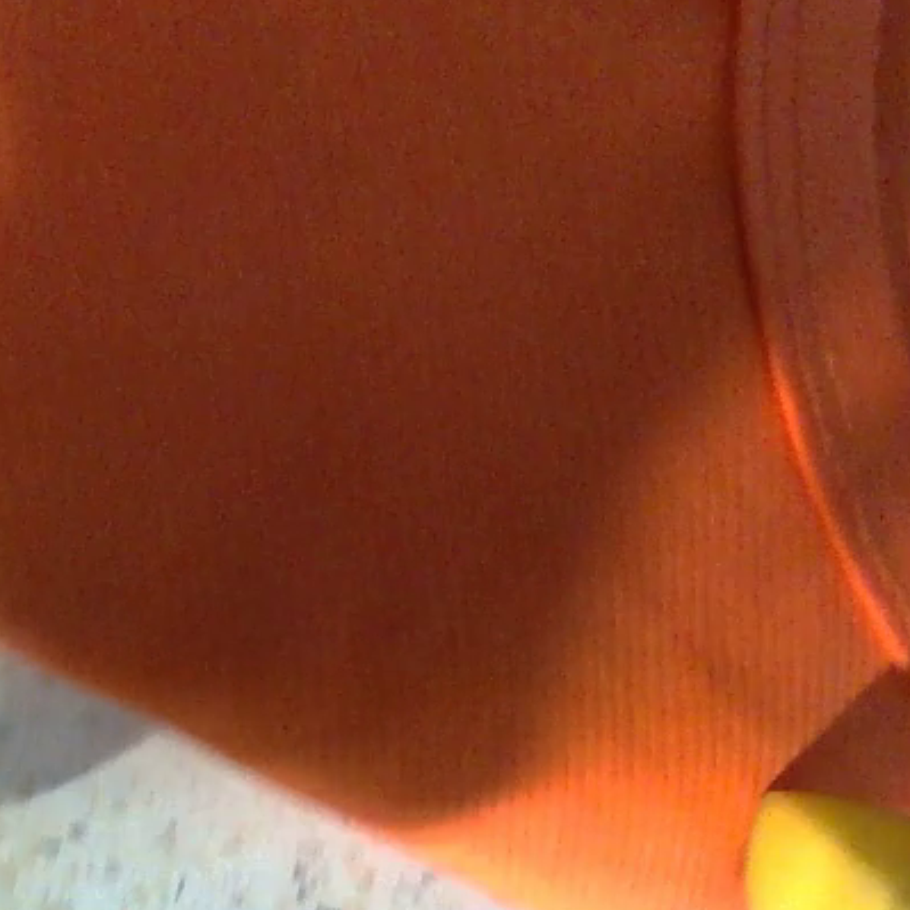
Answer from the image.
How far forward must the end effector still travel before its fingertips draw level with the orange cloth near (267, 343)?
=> 0.7 inches.
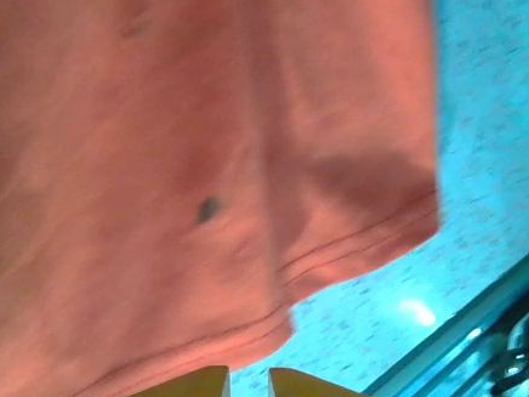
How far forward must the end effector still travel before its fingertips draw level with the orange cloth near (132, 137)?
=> 2.1 inches.
